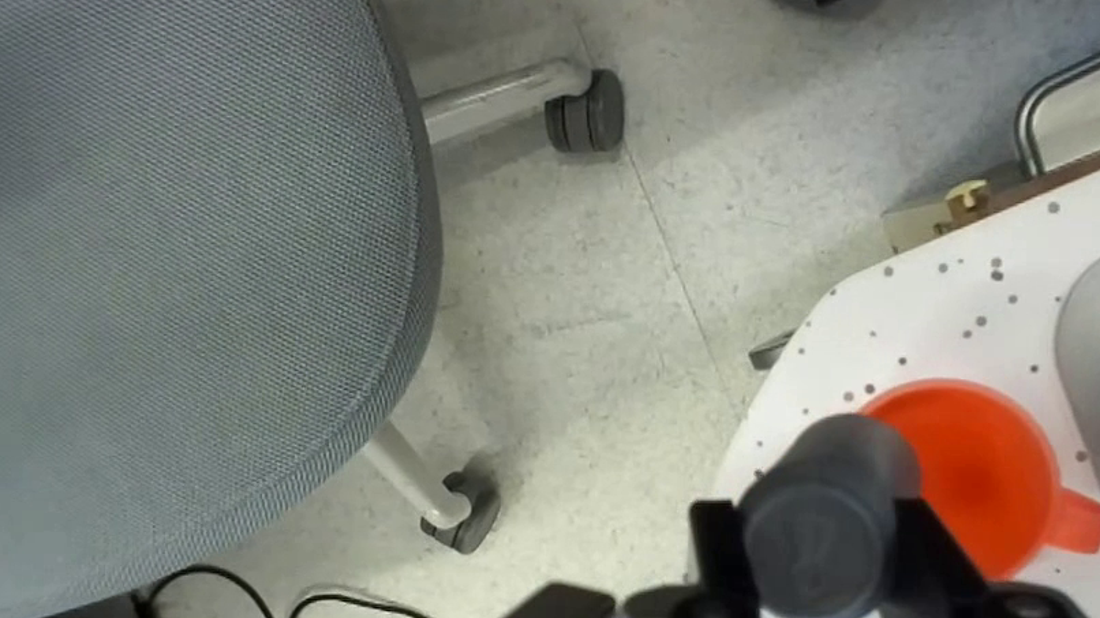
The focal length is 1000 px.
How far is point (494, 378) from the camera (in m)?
0.91
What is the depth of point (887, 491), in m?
0.17
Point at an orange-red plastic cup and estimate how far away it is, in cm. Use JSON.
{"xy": [1010, 512], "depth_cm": 26.5}
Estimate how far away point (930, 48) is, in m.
0.77
